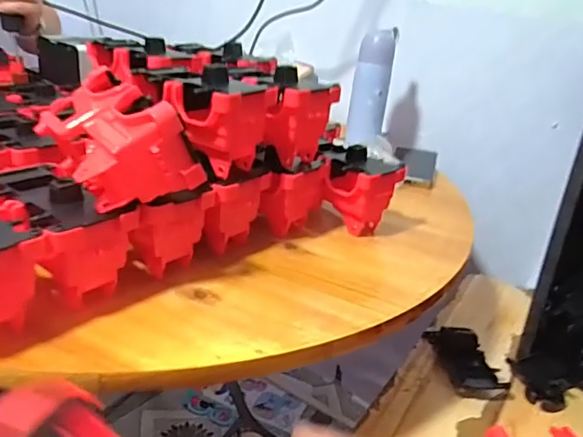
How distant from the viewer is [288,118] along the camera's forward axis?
21.10 inches

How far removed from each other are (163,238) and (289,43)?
2.723 ft

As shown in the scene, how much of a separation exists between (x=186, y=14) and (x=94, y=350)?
1183 millimetres

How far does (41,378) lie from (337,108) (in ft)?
2.966

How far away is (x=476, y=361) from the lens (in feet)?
2.291

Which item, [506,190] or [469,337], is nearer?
[469,337]

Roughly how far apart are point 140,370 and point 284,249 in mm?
237

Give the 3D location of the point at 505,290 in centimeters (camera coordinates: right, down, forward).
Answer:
(36.9, 12.5, 88.8)

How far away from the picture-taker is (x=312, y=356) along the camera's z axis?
444 millimetres

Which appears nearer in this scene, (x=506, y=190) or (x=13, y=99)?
(x=13, y=99)

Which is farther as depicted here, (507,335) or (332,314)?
(507,335)

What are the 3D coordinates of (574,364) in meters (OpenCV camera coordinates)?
(0.372, 0.191, 0.676)

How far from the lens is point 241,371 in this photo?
1.380ft

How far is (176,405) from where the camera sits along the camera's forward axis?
50.34 inches

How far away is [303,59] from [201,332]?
0.883 meters

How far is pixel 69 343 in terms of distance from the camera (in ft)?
1.332

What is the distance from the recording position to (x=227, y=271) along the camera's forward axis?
0.534m

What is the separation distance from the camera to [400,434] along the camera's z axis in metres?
0.600

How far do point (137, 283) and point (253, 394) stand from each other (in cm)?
94.0

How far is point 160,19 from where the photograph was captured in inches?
57.42

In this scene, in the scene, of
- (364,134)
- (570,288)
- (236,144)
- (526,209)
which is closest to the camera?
(236,144)

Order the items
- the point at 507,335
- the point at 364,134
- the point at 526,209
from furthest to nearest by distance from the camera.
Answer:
the point at 526,209
the point at 364,134
the point at 507,335

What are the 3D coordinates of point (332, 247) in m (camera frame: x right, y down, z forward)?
(0.049, 0.034, 0.613)
